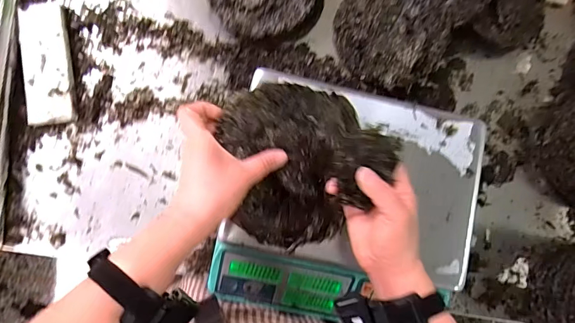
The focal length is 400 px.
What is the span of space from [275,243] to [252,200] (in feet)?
0.185

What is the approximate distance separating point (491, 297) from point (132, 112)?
0.714 m

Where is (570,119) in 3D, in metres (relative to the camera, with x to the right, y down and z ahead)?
(0.502, -0.075, 0.705)

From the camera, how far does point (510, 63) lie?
76.9cm

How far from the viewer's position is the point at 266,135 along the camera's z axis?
442 millimetres

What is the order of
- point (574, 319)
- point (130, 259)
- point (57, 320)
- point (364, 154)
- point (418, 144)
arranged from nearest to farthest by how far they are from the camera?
1. point (57, 320)
2. point (130, 259)
3. point (364, 154)
4. point (418, 144)
5. point (574, 319)

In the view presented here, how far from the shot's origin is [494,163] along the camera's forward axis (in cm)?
74.1

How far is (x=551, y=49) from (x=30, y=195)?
98.8 centimetres

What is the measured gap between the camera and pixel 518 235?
73.0 centimetres

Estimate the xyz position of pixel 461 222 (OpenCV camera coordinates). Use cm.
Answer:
(23.1, 8.1, 52.8)

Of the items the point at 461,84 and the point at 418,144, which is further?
the point at 461,84

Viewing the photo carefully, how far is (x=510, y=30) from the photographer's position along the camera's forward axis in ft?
2.411

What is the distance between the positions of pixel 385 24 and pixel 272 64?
0.694 ft

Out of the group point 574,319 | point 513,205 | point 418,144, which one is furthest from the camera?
point 513,205

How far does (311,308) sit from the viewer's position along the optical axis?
56.0 cm

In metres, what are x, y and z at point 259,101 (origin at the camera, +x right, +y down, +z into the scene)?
(-0.031, -0.067, 0.442)

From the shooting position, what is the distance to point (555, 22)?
0.787 meters

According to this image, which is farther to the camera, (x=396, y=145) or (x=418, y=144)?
(x=418, y=144)

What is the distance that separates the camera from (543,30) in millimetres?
788

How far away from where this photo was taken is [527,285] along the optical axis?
0.711 m

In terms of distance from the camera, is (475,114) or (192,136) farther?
(475,114)

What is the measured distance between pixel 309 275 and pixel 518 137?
50.1 cm

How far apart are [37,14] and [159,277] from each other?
555 millimetres
